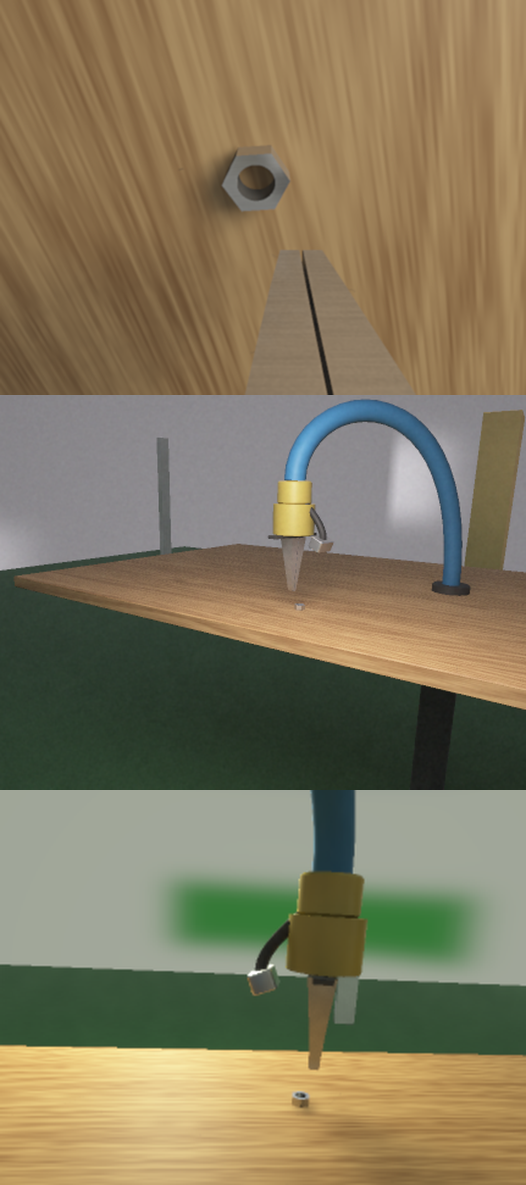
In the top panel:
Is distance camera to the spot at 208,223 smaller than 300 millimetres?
Yep.

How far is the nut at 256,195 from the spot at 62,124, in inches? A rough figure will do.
roughly 3 inches

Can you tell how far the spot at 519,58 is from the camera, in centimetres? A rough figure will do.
I'd estimate 12 centimetres.

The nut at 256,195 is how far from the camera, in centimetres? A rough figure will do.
The camera is 13 centimetres from the nut at 256,195.

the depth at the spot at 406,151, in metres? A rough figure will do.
The spot at 406,151 sits about 0.13 metres away.

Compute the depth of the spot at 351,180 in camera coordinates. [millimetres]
It's 138 millimetres away.

